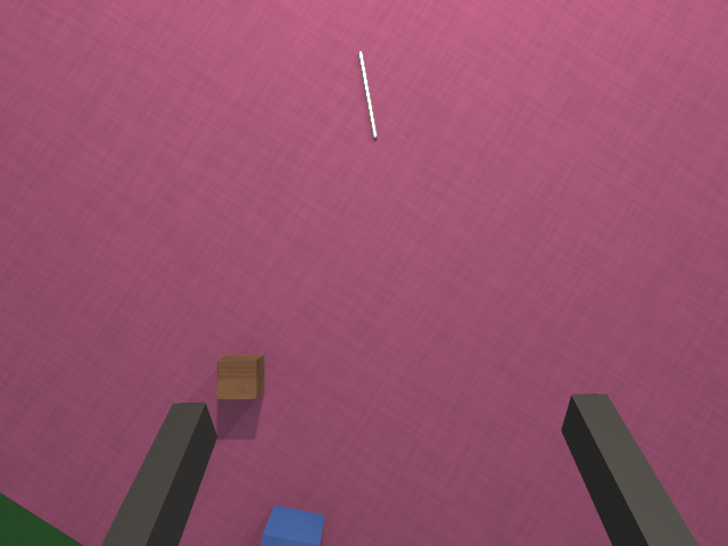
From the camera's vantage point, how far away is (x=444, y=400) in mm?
323

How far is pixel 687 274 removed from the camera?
32.9 cm

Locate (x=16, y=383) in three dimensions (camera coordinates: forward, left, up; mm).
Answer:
(320, 259, -83)

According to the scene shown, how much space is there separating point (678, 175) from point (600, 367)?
0.528ft

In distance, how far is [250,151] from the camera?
1.079 ft

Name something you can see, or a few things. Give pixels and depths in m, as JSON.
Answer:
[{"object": "cube", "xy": [240, 377], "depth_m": 0.295}]

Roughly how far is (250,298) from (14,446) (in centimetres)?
20.5

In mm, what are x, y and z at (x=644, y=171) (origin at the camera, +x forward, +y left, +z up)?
(332, -217, 79)

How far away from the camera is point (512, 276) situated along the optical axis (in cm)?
32.7

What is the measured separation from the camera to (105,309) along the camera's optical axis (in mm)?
323

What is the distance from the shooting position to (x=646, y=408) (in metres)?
0.324

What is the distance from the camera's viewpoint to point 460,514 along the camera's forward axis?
32.0 cm

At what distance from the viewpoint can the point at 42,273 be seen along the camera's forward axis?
32.3cm

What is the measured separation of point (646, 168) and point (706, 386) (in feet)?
0.563

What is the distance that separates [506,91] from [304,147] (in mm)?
163
